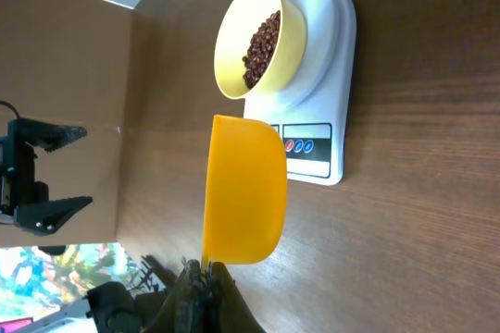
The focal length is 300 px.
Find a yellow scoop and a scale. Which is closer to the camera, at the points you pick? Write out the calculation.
Yellow scoop: pixel (245, 181), depth ~ 10.4 cm
Scale: pixel (303, 110), depth ~ 32.2 cm
Compare the depths: 10.4 < 32.2
Closer: yellow scoop
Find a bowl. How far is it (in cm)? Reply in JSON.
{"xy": [243, 17], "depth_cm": 35.0}
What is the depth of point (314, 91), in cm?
31.0
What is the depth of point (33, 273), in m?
2.442
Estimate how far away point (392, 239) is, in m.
0.258
